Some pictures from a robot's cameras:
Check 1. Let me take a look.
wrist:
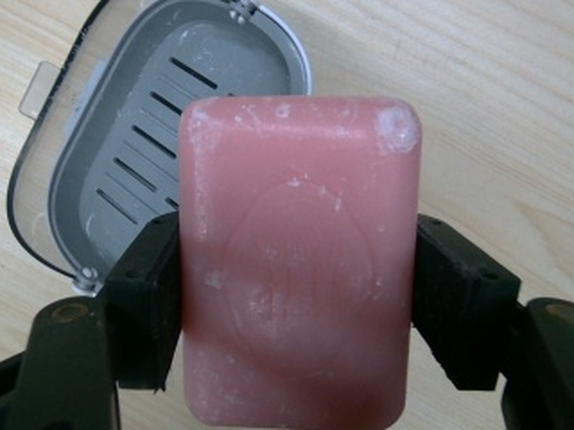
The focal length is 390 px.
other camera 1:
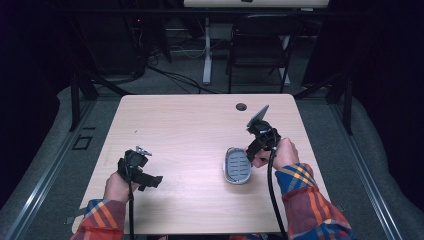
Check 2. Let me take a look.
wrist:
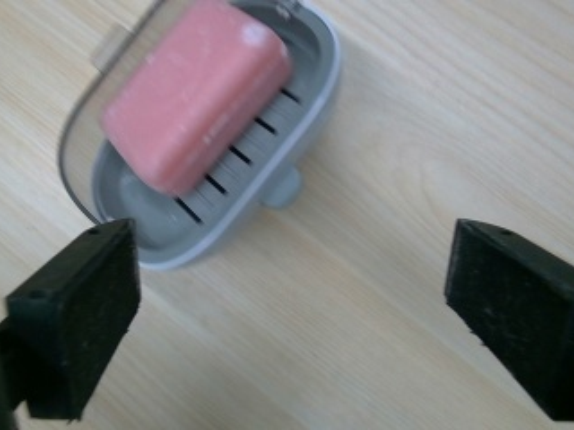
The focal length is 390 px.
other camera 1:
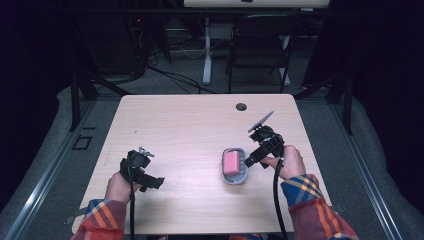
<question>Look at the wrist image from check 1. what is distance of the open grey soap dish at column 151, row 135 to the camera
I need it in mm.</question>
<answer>approx. 163 mm</answer>
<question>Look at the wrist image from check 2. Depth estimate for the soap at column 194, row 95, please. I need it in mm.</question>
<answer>approx. 162 mm</answer>
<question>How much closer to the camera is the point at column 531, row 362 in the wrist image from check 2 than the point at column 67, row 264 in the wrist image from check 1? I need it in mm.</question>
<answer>85 mm</answer>
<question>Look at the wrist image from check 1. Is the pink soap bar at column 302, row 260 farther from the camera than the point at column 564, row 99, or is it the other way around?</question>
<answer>the point at column 564, row 99</answer>
